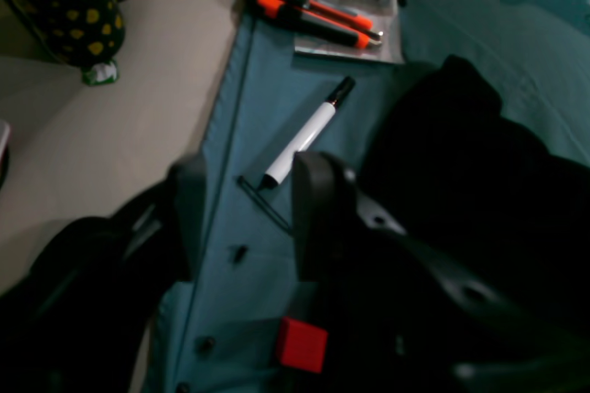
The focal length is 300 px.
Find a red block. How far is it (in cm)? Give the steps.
Location: (301, 344)
Edge pixels: (277, 339), (325, 350)
Span in the image = sqrt((325 - 277)^2 + (350 - 339)^2) = 49 px
Real span ≈ 3.6 cm
Depth = focal length * real span / span in the image = 300 * 3.6 / 49 = 22.0 cm
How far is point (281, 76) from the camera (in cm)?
30.1
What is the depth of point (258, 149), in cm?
28.0
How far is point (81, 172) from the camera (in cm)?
25.6
